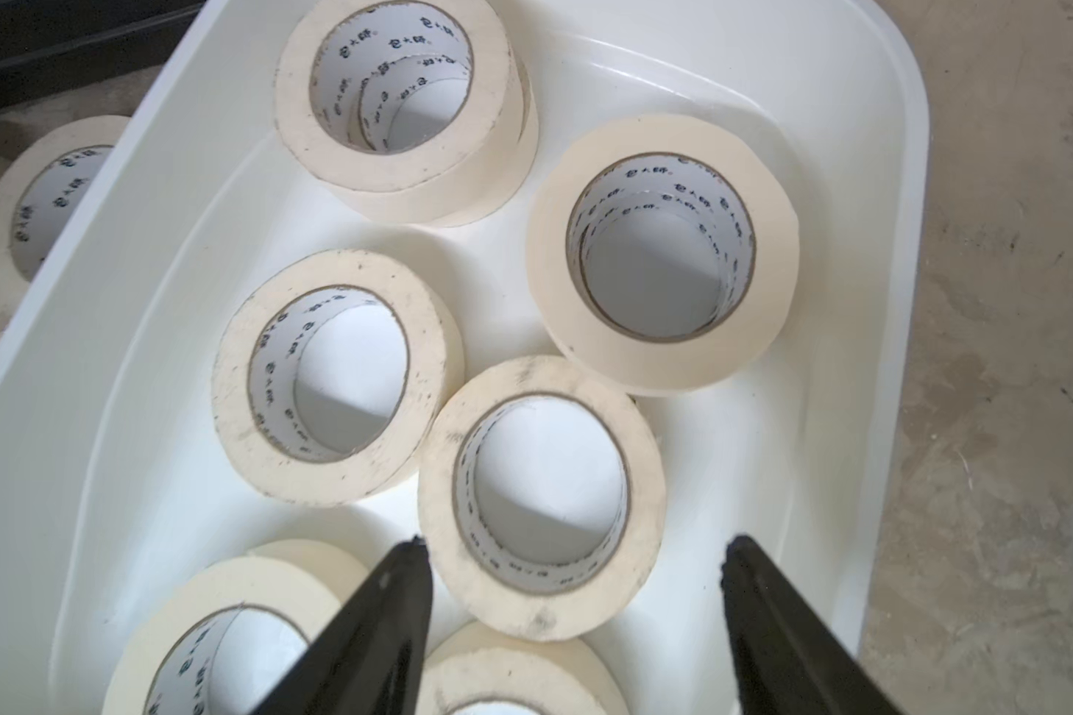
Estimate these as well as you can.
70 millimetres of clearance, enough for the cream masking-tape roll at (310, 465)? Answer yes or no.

No

